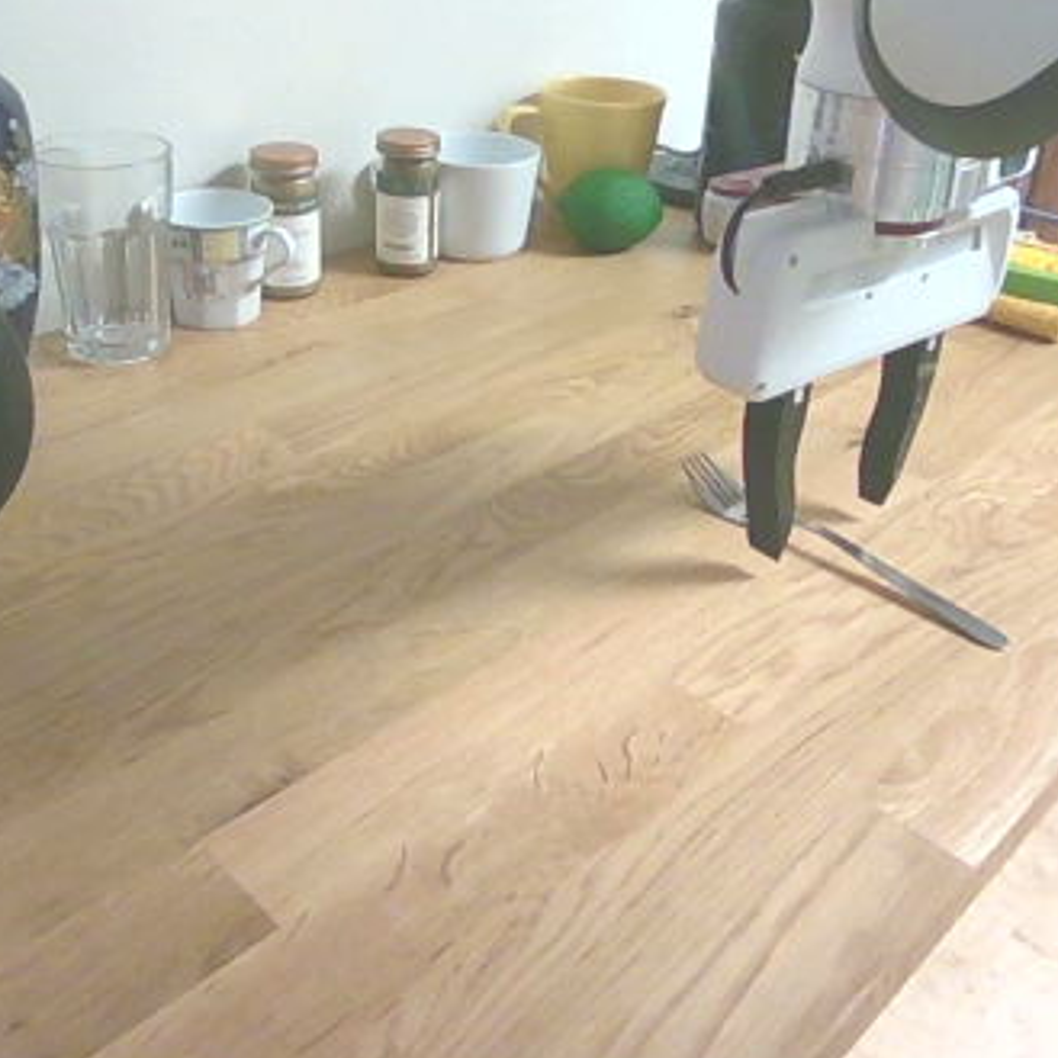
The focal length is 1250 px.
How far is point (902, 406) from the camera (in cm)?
63.9
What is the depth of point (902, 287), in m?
0.585
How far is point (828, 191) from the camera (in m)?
0.546
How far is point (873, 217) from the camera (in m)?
0.551
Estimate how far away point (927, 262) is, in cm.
59.2
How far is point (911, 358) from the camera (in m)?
0.629
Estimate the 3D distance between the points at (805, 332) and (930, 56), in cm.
16.5
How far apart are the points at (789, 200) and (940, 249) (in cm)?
11.3
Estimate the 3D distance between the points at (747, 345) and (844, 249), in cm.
6.4
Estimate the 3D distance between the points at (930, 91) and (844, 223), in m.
0.129
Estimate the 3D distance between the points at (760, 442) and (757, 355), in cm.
7.5
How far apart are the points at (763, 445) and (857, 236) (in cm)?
10.8
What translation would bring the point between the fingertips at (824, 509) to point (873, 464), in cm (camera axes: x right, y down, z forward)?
3.1, -2.1, 2.0
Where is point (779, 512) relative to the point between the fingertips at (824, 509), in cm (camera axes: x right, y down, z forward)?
-3.3, -0.4, -4.3
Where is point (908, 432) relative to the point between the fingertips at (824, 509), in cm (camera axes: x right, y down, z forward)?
4.5, -3.9, 0.7
